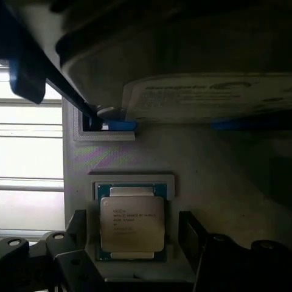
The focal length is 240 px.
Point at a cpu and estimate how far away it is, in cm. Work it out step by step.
Position in the image: (132, 224)
Opposite edges: (132, 184), (132, 260)
Apparent size = 260 - 184 = 76 px
Actual size ~ 5.1 cm
Depth = focal length * actual size / apparent size = 240 * 5.1 / 76 = 16.1 cm
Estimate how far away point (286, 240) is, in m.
0.17
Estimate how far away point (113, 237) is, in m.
0.16
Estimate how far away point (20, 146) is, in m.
0.17
